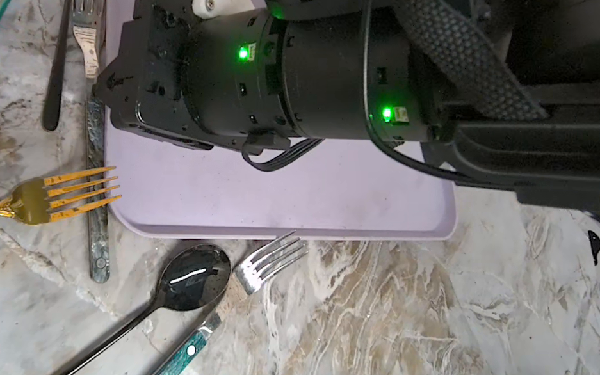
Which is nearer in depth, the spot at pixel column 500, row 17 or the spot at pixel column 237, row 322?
The spot at pixel column 500, row 17
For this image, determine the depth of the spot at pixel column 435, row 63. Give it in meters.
0.132 m
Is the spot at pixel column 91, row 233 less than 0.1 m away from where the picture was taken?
No
